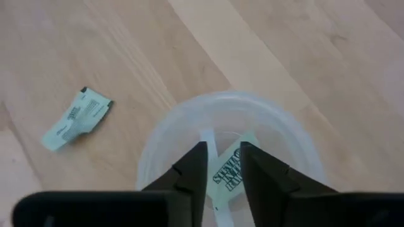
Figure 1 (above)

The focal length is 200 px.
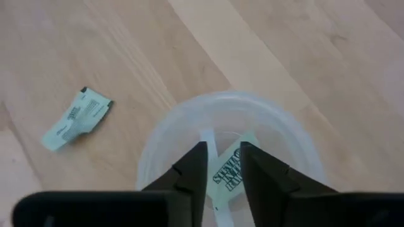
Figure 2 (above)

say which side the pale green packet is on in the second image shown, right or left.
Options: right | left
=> left
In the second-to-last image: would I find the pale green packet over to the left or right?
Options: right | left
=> left
